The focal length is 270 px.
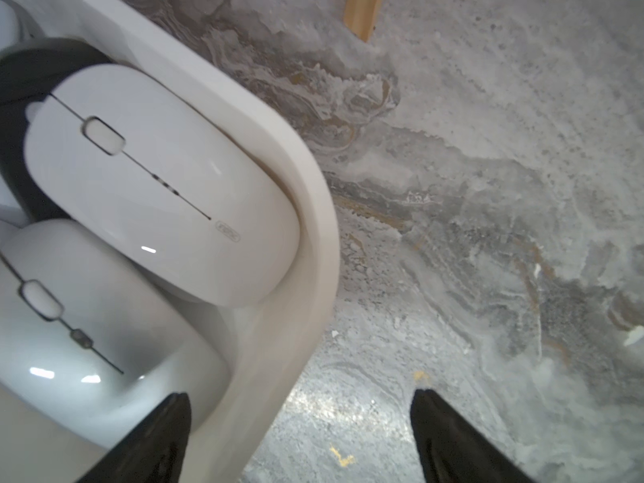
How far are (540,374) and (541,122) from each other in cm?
12.4

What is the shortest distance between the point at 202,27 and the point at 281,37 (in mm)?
41

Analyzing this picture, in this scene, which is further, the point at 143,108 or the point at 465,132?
the point at 465,132

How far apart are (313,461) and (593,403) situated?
0.509 ft

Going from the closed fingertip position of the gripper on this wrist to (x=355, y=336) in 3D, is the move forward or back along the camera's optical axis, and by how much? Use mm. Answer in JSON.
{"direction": "forward", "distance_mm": 54}

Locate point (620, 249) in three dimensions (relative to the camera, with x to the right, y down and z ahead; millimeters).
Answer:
(152, 4, 151)

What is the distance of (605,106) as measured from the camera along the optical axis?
0.149 meters

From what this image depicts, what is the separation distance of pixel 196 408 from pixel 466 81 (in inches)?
7.69

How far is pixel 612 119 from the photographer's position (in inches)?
5.87

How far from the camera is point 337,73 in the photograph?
140mm

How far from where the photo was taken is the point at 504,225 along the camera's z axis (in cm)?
14.9

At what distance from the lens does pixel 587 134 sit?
0.488 feet

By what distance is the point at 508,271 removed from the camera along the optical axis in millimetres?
150

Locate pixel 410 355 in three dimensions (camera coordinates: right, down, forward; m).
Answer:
(0.047, 0.058, 0.150)

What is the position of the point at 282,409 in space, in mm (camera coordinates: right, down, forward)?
(-22, 88, 148)

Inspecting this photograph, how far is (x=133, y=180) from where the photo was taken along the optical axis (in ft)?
0.308

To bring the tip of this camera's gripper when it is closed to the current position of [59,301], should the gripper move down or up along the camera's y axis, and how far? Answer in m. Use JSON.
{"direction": "up", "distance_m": 0.032}

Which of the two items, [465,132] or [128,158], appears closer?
[128,158]

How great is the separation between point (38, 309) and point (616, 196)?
261 millimetres

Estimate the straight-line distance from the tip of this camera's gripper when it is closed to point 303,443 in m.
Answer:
0.078

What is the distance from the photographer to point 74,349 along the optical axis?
3.59 inches

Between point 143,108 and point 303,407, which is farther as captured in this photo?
point 303,407

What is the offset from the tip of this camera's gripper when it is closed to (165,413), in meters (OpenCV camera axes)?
(-0.039, -0.005, -0.018)

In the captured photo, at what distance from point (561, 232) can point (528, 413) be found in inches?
3.66

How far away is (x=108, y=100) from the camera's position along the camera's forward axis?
0.307 feet
